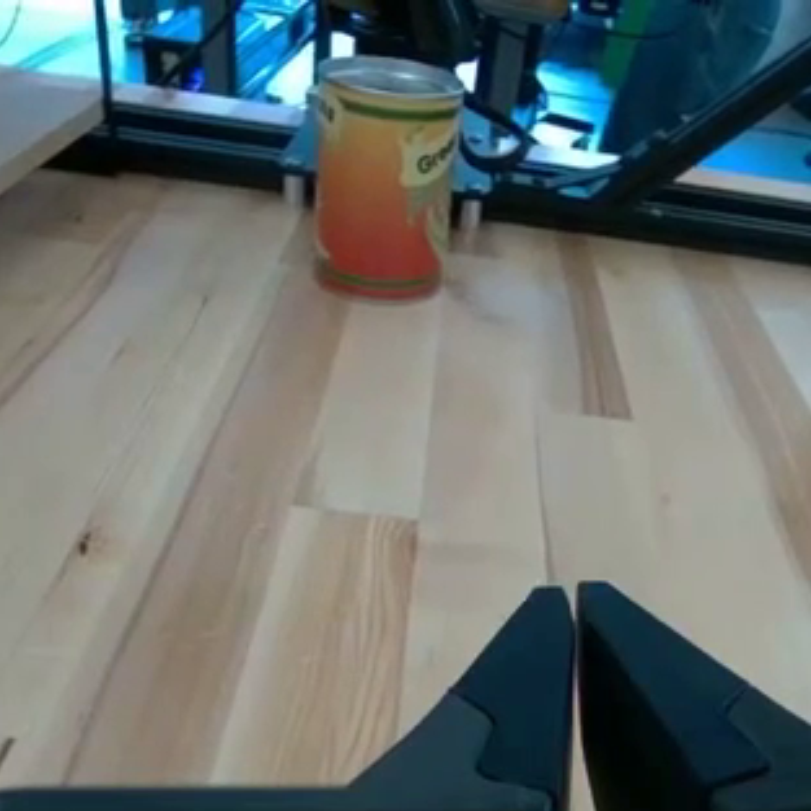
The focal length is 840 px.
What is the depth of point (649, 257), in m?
0.521
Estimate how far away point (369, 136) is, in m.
0.370
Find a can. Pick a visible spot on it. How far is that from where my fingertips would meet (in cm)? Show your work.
Where the fingertips would meet: pixel (570, 621), depth ~ 11.0 cm
Can: pixel (384, 102), depth ~ 35.9 cm
Forward = object depth - fingertip depth = 35.9 - 11.0 = 24.9 cm
Right of the fingertips ~ -5.6 cm
Down from the fingertips ~ -17.9 cm
Distance = sqrt(forward**2 + right**2 + down**2) = sqrt(24.9**2 + (-5.6)**2 + (-17.9)**2) = 31.2 cm
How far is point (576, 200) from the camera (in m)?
0.524
